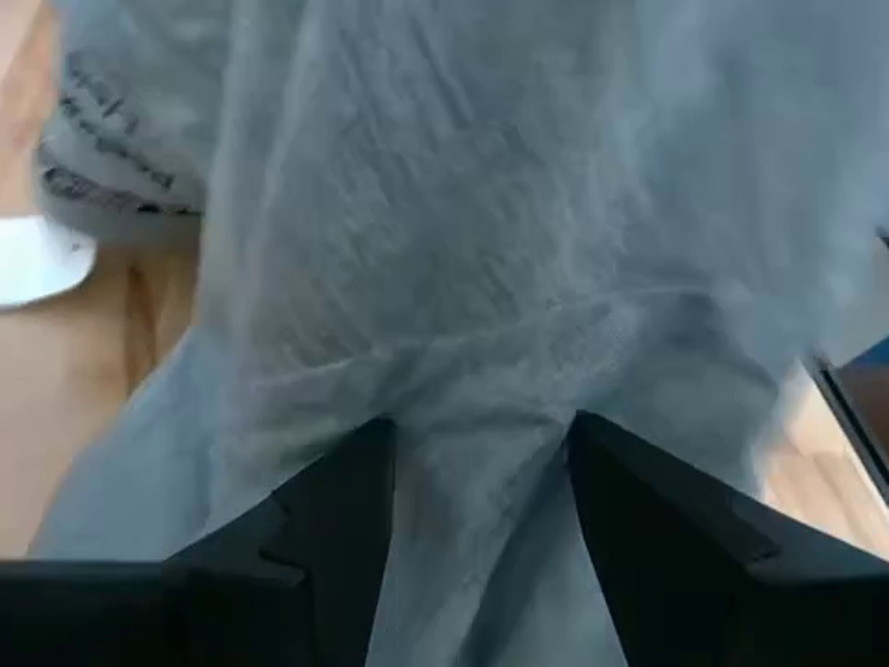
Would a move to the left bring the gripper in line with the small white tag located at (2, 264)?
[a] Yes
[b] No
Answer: a
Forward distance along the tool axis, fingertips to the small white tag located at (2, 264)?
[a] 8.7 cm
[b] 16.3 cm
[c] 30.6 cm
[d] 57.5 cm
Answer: a
